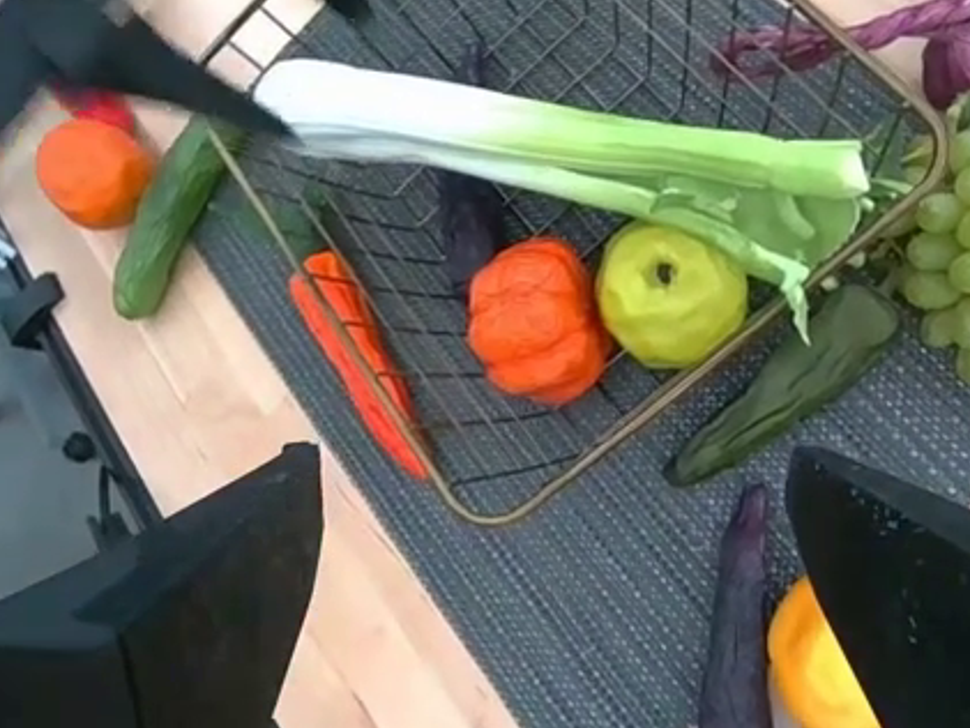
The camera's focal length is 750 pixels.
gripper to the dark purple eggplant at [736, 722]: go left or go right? Right for the dark purple eggplant at [736, 722].
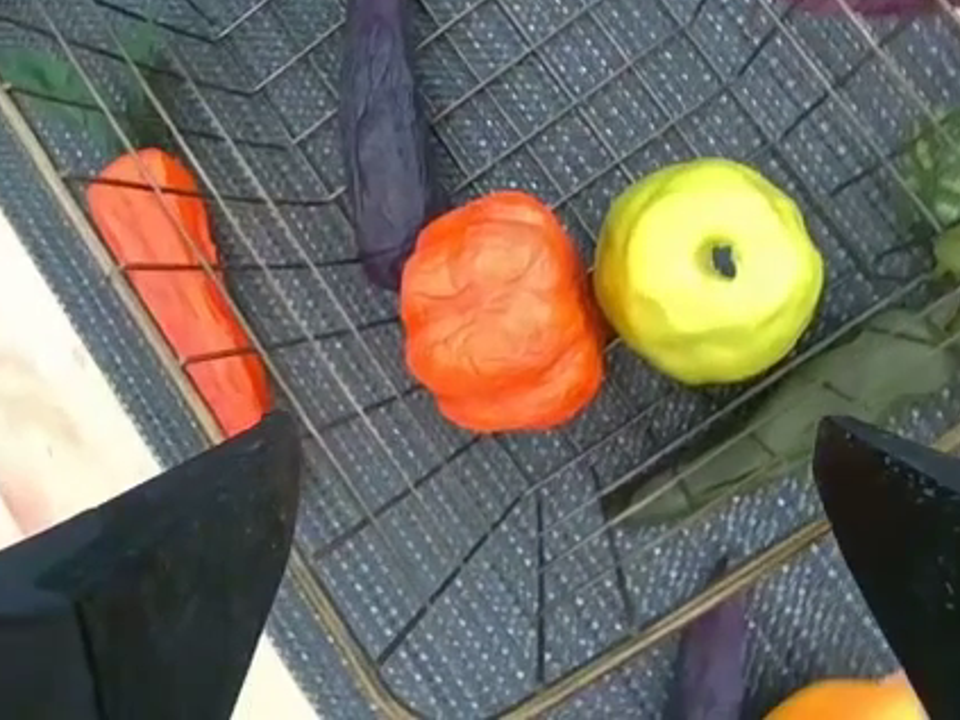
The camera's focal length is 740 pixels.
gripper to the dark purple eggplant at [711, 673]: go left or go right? Right for the dark purple eggplant at [711, 673].
